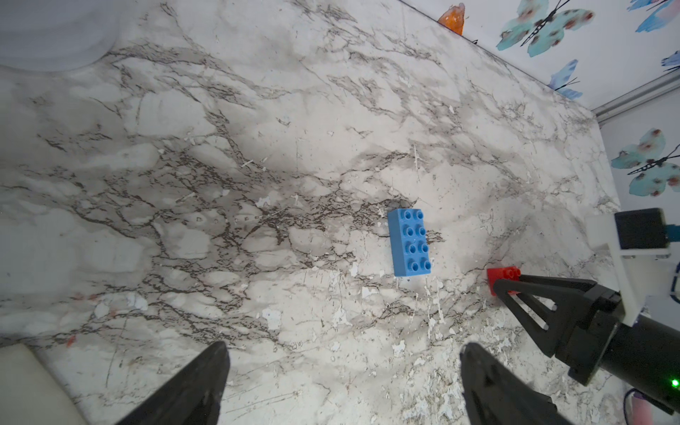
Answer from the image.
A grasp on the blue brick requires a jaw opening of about 3.6 cm.
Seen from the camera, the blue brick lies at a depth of 24.0 cm.
